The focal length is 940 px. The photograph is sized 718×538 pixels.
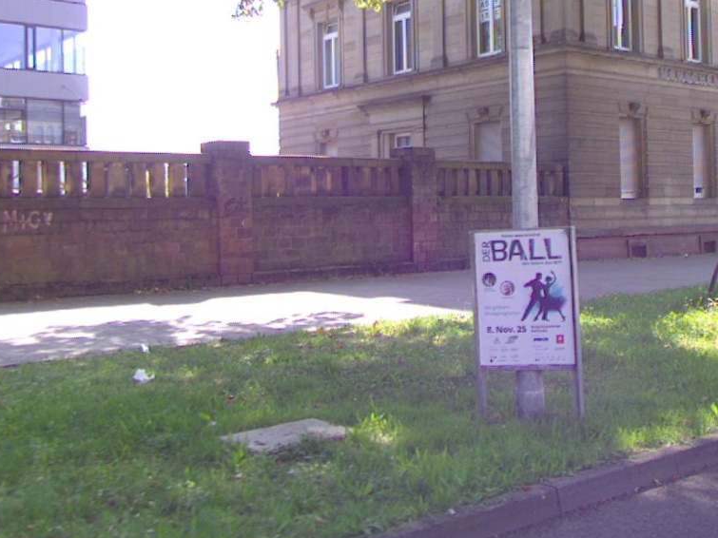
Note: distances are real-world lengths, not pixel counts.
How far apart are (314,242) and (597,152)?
917cm

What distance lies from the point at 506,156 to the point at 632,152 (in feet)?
16.7

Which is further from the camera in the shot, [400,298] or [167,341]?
[400,298]

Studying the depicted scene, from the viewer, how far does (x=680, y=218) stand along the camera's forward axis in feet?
86.2

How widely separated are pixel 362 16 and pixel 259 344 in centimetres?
2179

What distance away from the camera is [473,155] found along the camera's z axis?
21.4m

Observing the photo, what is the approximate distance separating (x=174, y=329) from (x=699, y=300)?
6949 mm

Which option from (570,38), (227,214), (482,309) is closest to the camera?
(482,309)

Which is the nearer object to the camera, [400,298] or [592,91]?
[400,298]

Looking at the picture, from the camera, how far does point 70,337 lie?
10.3 m

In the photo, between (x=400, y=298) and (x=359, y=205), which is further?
(x=359, y=205)

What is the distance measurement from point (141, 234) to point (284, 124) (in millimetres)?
17359

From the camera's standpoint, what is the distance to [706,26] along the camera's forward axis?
2750cm

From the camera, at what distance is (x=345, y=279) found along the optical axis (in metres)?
17.5

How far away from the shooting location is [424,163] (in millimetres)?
20043

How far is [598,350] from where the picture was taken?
892 cm

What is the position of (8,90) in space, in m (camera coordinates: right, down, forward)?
(-18.11, -8.86, 48.12)

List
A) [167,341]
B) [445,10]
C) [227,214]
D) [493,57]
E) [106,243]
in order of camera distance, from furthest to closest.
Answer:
1. [445,10]
2. [493,57]
3. [227,214]
4. [106,243]
5. [167,341]

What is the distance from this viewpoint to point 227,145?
17092 mm

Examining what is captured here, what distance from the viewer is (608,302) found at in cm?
1314

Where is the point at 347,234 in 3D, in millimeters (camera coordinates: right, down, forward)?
(-231, -683, 19009)

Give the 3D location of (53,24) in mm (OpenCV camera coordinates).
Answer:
(-16359, -12620, 49754)

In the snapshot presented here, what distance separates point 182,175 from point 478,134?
1142cm
